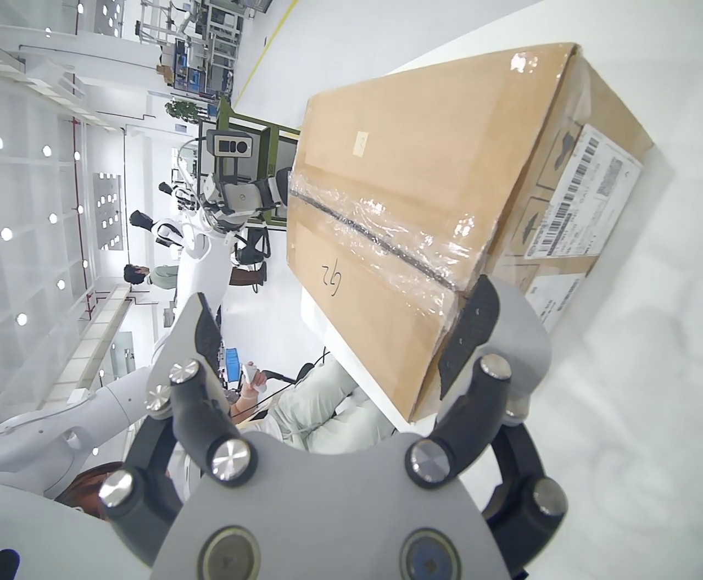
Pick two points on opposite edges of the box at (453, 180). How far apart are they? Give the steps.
Actual span: about 26.4 cm
Edges: (378, 78), (557, 320)
Span in pixels = sqrt((557 - 378)^2 + (320 - 78)^2) = 301 px
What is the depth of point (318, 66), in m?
1.965
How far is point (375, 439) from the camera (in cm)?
79.4
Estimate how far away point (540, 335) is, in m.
0.076
